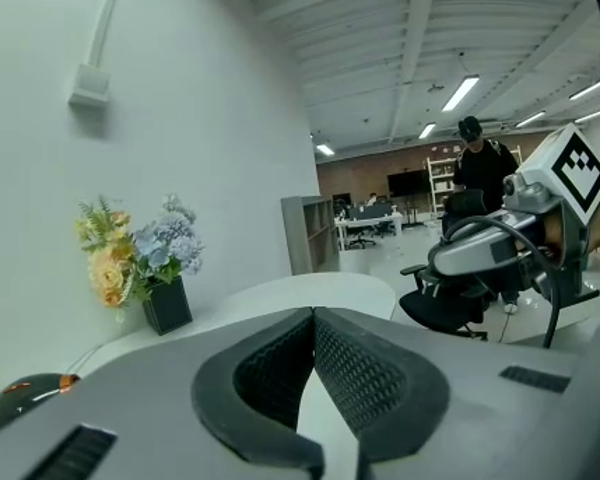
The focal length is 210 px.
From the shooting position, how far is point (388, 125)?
3.598 meters

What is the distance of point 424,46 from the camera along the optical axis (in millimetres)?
1679

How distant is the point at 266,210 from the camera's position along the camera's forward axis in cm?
114.7

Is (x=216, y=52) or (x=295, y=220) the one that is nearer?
(x=216, y=52)

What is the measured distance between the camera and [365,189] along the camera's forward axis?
14.086ft

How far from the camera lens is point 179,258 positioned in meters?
0.369

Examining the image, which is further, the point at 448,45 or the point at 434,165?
the point at 434,165

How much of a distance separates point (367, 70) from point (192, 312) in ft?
10.640

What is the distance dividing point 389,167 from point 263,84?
3.625 m

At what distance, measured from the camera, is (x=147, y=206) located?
510 millimetres

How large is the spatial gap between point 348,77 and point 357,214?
241.7cm

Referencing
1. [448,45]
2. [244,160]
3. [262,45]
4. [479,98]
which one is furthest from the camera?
[479,98]

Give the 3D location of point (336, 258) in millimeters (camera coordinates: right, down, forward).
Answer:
(354, 182, 2055)

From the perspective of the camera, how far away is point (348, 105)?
3.210 meters

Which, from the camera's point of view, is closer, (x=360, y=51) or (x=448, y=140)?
(x=360, y=51)

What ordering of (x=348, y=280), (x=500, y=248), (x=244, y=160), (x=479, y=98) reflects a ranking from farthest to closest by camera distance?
(x=479, y=98)
(x=244, y=160)
(x=348, y=280)
(x=500, y=248)

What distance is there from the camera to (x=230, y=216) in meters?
0.856

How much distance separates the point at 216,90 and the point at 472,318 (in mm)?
2002

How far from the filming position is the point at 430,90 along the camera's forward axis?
8.669ft

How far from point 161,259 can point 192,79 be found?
70.8 centimetres

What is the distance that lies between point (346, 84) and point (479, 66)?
2169 millimetres

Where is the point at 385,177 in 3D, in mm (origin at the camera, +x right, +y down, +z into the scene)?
(1809, -1305, 4096)

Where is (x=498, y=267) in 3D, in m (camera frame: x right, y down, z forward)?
(0.173, 0.031, 0.143)
